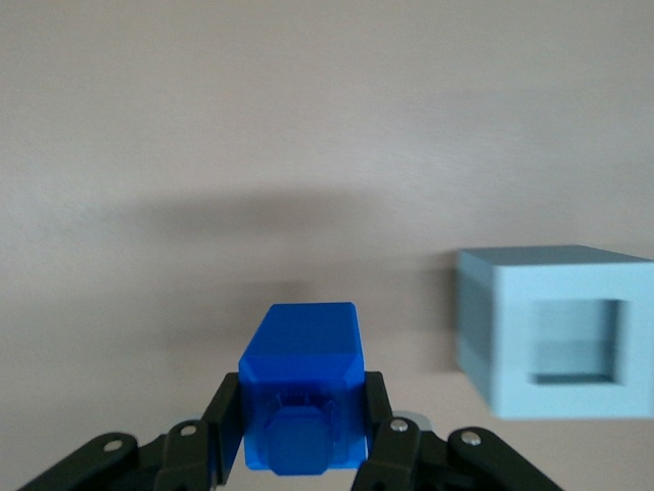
- Based on this photo, what's the distance between point [471, 234] and point [268, 40] in centimeters? Just the number.
= 20.7
- Based on this photo, what's the distance between point [182, 155] and point [228, 393] in centimeters? Just the number.
= 21.5
- Based on this photo, what's the distance between point [192, 395] and point [426, 265] in centimeters? Just the number.
= 21.0
- Would point [228, 393] be farther from the viewpoint than point [192, 395]? (yes/no)
= no
- Give me the depth of point [471, 234]. (Unit: centimeters) Just the number.
= 29.4
- Estimate depth: point [182, 155]. (Unit: centimeters) Just the number.
= 29.4
- How far away does point [426, 265] sit from the point where this was shot in centimeters? Just the number.
= 29.7
- Tell me the distance from the camera to point [268, 40]. (Unit: centimeters) Just the number.
= 28.5
